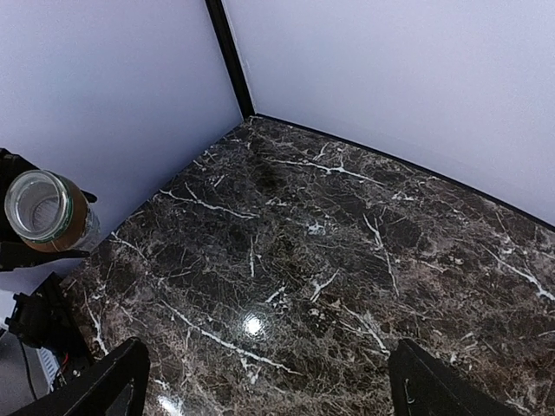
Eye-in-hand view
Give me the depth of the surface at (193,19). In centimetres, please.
About 63.1 cm.
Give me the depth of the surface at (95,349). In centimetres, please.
About 44.8 cm.
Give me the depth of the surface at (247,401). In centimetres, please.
About 35.8 cm.
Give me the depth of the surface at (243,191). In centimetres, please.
About 63.8 cm.
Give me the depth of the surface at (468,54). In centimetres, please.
About 36.7 cm.
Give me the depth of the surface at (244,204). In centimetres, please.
About 60.9 cm.
